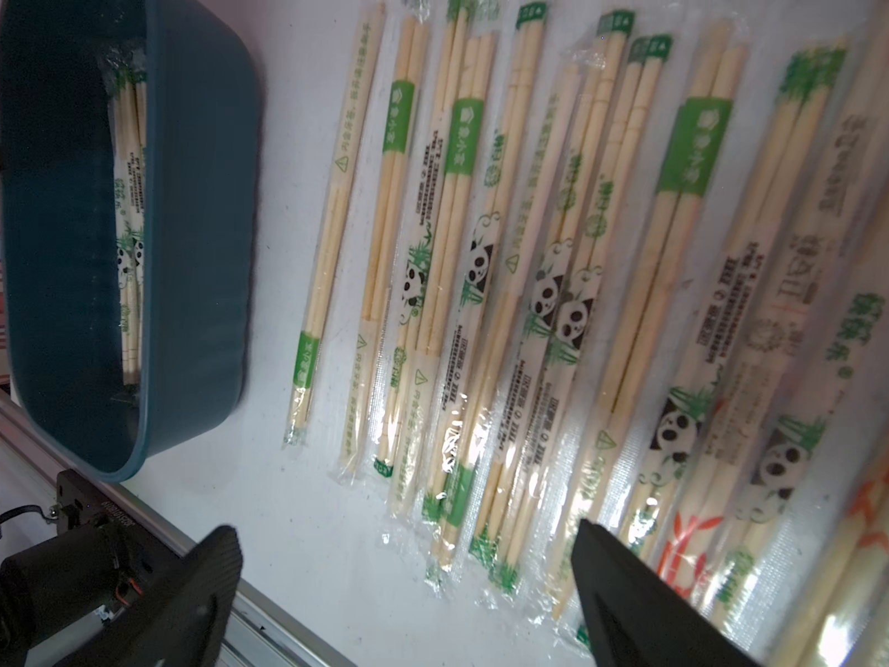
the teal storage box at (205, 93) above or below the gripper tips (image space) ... above
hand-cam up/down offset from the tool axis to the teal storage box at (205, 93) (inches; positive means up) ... 4.1
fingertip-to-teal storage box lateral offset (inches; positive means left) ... 3.9
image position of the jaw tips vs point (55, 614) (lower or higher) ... higher
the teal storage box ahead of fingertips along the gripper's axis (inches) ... 5.4
